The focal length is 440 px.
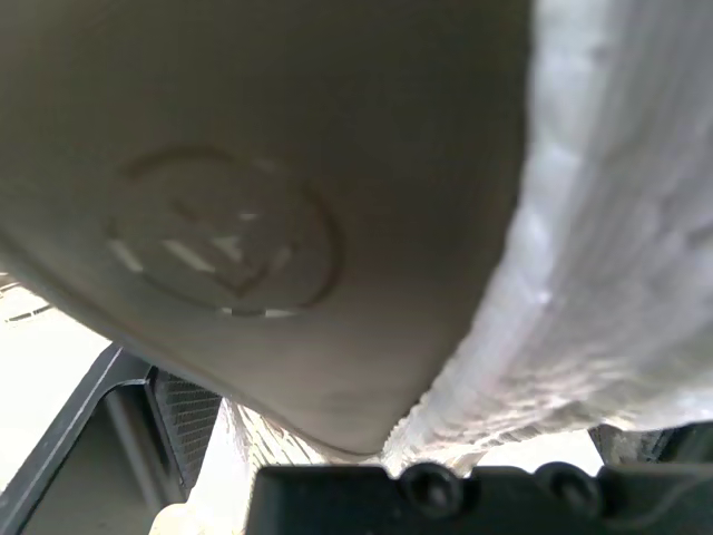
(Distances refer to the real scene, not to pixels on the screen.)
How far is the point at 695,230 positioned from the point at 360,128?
4.7 cm

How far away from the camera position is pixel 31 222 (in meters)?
0.062

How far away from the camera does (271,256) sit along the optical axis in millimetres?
65

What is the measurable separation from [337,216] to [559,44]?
0.109 ft

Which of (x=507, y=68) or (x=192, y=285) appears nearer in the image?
(x=507, y=68)

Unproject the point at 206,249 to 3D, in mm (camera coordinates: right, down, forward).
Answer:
(-24, -3, 67)

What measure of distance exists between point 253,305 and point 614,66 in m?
0.062

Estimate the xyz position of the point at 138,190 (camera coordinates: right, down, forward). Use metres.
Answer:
(-0.032, -0.011, 0.061)

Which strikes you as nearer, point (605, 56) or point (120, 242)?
point (605, 56)

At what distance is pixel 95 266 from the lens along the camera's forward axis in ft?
0.236

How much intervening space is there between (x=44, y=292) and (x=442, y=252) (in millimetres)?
70

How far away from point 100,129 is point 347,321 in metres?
0.046

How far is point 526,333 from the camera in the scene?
0.224 feet

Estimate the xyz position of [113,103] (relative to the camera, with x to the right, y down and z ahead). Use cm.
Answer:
(-3.1, -2.1, 5.4)

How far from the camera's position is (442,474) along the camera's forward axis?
0.055 metres

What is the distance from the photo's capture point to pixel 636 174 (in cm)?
5.3

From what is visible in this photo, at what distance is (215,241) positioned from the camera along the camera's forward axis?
65 mm

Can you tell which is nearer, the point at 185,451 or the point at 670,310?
the point at 670,310

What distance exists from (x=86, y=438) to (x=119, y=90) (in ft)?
0.168

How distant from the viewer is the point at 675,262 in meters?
0.060

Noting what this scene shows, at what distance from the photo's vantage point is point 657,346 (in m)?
0.071
